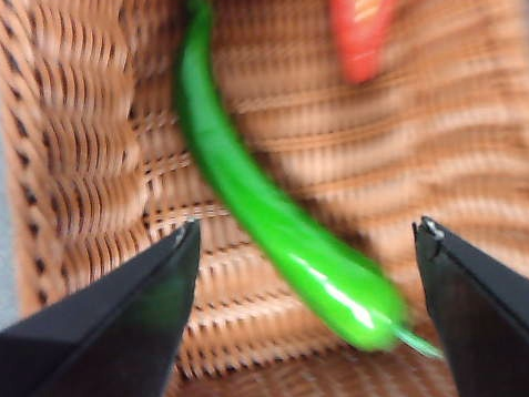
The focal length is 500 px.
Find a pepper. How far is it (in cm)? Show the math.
Location: (270, 212)
Edges: (181, 52), (379, 349)
Size in the image = √((379 - 181)² + (349 - 52)²) = 357 px
True size ≈ 14.4 cm
Distance from the camera = focal length · true size / size in the image = 500 · 14.4 / 357 = 20.2 cm
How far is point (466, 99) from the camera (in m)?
0.219
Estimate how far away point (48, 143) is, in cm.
16.7
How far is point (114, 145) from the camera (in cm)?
19.9
